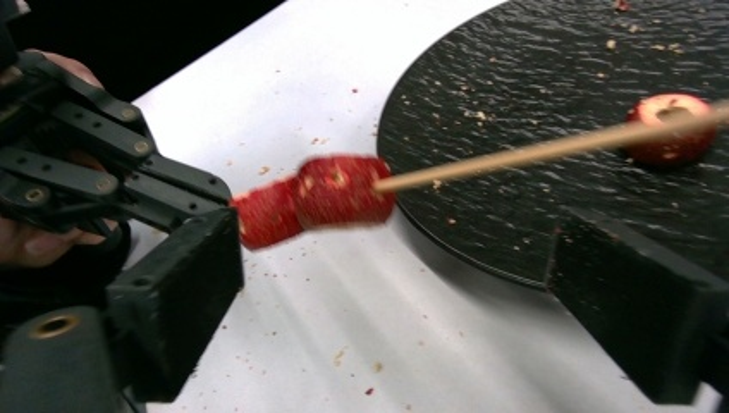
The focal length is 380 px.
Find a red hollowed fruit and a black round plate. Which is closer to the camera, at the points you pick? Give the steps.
Red hollowed fruit: at (337, 198), depth ~ 10.3 cm
Black round plate: at (523, 81), depth ~ 21.0 cm
Depths: 10.3 < 21.0
Answer: red hollowed fruit
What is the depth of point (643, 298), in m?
0.068
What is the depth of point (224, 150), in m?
0.304
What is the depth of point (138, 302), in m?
0.059
